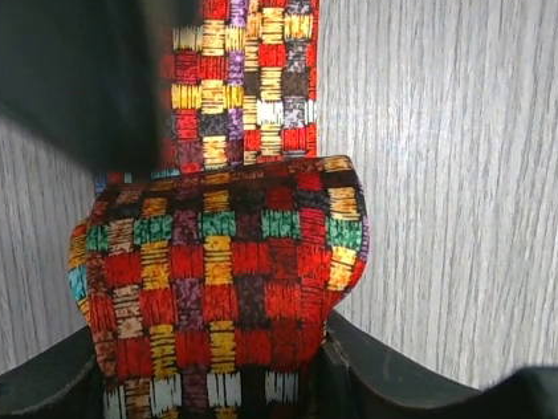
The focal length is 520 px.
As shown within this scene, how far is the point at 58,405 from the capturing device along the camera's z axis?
0.063m

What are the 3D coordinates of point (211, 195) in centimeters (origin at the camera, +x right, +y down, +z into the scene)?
(-1.3, -0.3, 10.2)

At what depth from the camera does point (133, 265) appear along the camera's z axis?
0.092 metres

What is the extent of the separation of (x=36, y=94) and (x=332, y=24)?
96 mm

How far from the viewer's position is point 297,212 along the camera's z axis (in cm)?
9.9

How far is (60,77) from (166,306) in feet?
0.147

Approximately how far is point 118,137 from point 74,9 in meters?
0.019

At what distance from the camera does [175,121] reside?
0.368ft

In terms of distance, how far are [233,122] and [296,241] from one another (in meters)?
0.035

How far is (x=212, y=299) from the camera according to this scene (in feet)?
0.304

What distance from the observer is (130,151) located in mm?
73

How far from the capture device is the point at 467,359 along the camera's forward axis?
16.6 cm

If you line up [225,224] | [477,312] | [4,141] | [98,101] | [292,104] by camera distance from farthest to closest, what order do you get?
[477,312] → [4,141] → [292,104] → [225,224] → [98,101]

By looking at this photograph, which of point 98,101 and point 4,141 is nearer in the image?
point 98,101

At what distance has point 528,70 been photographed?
0.150 m

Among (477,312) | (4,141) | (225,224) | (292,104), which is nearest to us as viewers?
(225,224)

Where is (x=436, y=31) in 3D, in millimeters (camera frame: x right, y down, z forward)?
(42, -48, 145)

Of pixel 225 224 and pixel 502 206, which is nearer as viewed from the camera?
pixel 225 224

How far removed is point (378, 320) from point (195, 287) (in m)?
0.084

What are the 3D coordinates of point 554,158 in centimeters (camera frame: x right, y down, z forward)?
(7.9, -1.4, 15.5)

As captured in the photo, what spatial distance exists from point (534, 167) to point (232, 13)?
0.098 meters

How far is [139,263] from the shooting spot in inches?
3.64

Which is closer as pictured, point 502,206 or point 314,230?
point 314,230
